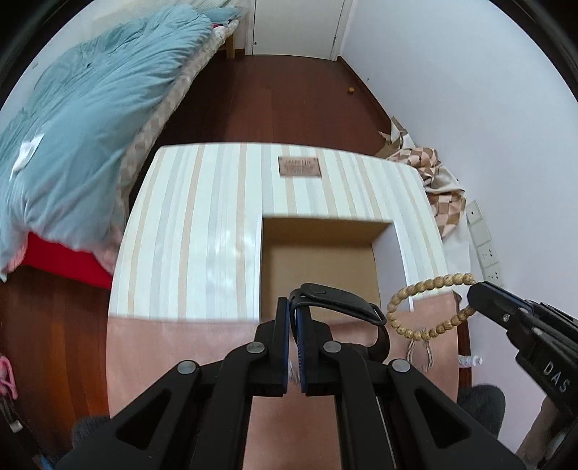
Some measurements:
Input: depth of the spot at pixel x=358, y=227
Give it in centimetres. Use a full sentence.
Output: Relative to the camera, the spot at pixel x=358, y=227 sits at a depth of 28.4 cm.
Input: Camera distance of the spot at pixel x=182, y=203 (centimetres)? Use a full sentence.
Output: The spot at pixel x=182, y=203 sits 32.3 cm from the camera.
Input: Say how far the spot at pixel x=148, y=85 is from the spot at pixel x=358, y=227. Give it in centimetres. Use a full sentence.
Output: From the spot at pixel x=148, y=85 to the spot at pixel x=358, y=227 it is 55.6 cm.
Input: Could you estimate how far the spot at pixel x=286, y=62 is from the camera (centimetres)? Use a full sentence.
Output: The camera is separated from the spot at pixel x=286, y=62 by 152.0 cm.
